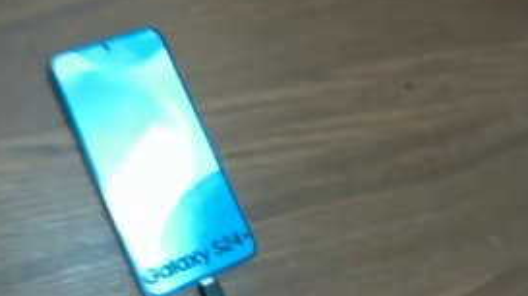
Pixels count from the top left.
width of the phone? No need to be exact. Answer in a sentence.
The phone has a width of 7 centimeters.
